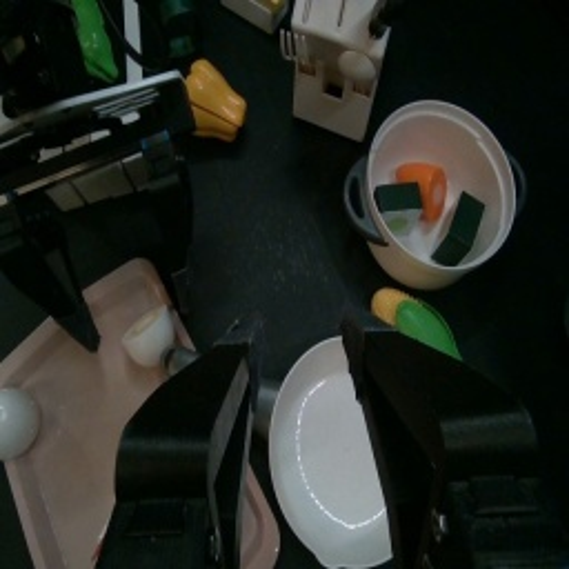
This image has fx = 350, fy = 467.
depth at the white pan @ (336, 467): 263 millimetres.
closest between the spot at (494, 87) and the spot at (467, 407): The spot at (467, 407).
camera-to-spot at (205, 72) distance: 316 millimetres.
